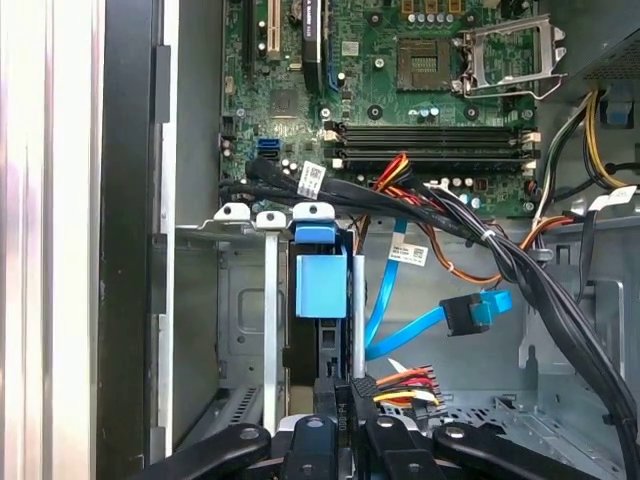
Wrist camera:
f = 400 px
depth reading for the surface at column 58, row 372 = 328 mm
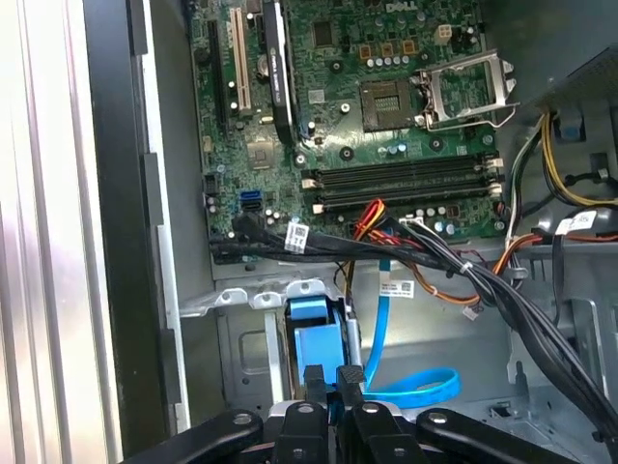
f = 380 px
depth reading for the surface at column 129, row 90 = 162 mm
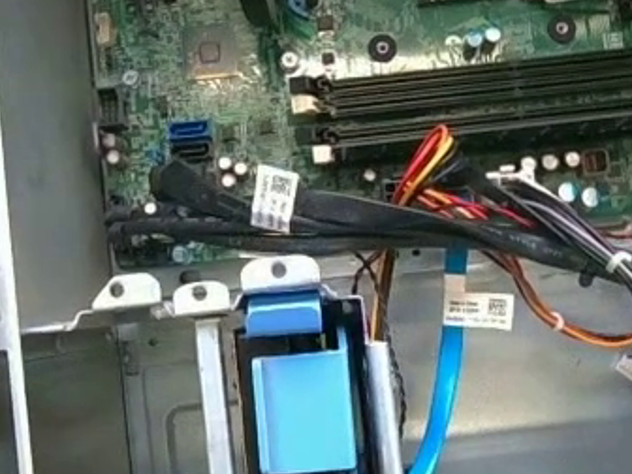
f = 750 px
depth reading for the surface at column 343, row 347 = 167 mm
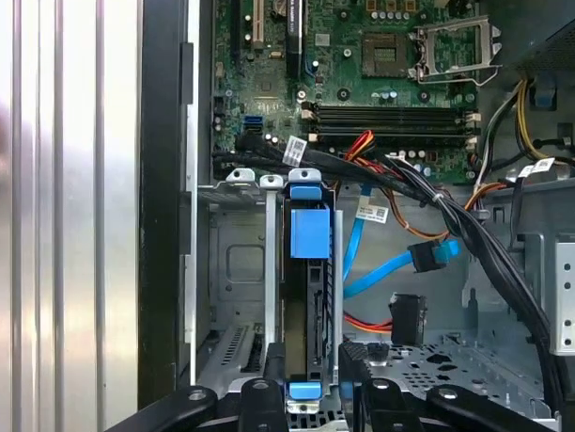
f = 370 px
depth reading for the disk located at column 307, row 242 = 200 mm
